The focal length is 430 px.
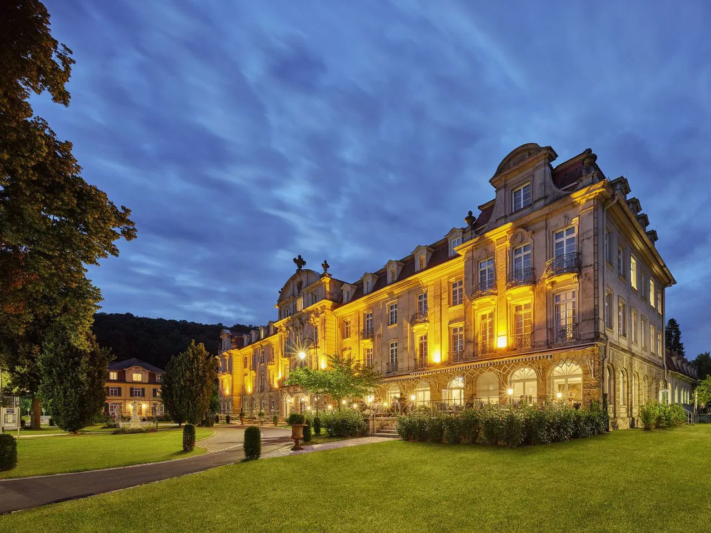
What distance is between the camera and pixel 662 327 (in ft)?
106

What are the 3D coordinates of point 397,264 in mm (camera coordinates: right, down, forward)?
(3554, -163, 36250)

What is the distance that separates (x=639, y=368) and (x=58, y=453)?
101 feet

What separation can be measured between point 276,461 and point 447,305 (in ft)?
58.0

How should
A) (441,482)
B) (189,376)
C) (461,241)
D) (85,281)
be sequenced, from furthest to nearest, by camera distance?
(189,376) → (461,241) → (85,281) → (441,482)

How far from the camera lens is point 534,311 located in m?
23.0

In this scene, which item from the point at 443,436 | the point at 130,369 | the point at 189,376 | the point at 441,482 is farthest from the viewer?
the point at 130,369

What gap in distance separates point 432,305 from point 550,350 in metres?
10.8

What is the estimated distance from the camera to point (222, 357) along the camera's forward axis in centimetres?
7175

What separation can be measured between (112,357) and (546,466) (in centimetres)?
3510

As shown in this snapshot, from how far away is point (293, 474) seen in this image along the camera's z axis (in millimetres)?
13195

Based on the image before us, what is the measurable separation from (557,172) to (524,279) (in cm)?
634

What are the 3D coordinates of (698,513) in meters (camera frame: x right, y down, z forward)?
(5.98, 4.31, 7.56)

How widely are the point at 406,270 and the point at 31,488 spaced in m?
27.4

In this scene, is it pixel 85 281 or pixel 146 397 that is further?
pixel 146 397

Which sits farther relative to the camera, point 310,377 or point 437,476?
point 310,377

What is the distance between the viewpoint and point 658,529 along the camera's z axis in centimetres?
696

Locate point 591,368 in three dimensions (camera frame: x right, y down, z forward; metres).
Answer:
(10.70, 4.62, 19.62)

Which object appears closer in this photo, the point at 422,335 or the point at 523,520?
the point at 523,520

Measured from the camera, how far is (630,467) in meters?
11.1

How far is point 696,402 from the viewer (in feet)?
114

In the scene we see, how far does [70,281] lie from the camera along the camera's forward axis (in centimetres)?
1326

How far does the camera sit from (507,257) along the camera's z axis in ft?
81.5
